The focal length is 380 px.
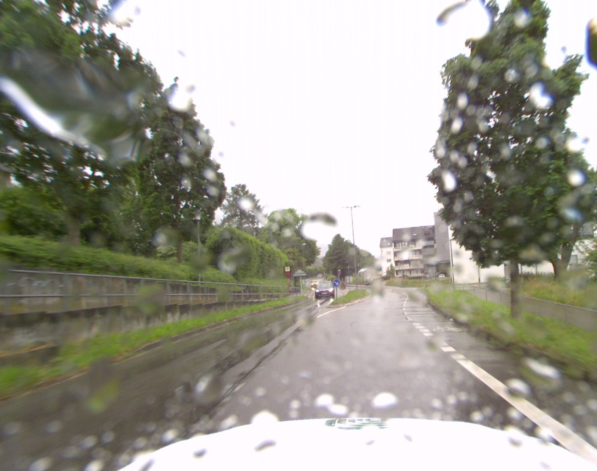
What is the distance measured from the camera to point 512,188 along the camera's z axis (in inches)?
425

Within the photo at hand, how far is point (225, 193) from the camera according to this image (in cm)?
2721

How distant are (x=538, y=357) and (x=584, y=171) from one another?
7.04m

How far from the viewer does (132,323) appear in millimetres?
11992

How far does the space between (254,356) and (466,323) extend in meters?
6.77

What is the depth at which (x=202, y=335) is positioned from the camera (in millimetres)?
13206

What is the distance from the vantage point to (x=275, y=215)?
78.4 metres

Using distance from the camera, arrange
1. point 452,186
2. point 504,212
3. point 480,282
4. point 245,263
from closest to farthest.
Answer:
point 504,212
point 452,186
point 245,263
point 480,282

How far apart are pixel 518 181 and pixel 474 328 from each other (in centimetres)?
552

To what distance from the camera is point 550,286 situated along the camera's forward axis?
24266mm

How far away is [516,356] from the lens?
697 cm

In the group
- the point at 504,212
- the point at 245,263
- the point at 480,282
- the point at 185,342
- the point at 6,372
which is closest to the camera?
the point at 6,372

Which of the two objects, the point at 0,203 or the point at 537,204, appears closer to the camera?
the point at 537,204

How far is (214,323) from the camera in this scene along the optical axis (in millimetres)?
15217

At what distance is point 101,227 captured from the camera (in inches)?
916

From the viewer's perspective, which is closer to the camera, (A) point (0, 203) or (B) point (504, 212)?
(B) point (504, 212)

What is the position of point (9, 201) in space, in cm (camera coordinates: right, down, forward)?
(-1286, -139, 1960)

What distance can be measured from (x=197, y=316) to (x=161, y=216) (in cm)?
1008

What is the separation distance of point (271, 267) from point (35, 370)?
127 feet

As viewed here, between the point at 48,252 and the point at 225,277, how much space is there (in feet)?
43.2

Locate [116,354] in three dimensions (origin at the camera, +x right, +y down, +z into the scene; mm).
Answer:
(-4055, 2720, 9161)

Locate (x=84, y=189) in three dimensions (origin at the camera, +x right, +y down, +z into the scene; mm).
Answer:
(-8218, -1681, 16665)
